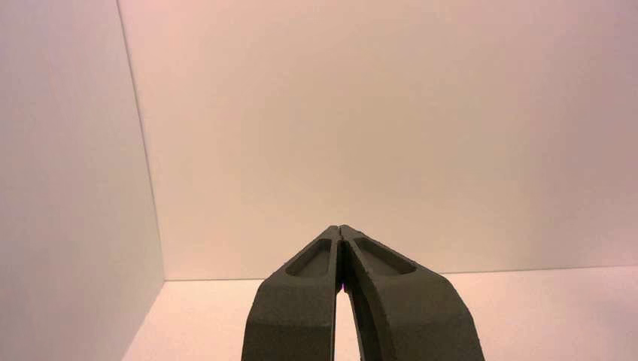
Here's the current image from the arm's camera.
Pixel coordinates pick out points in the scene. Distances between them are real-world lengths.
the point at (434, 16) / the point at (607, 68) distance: 31.2 cm
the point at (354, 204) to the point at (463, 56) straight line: 30.6 cm
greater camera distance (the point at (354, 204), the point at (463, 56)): the point at (354, 204)
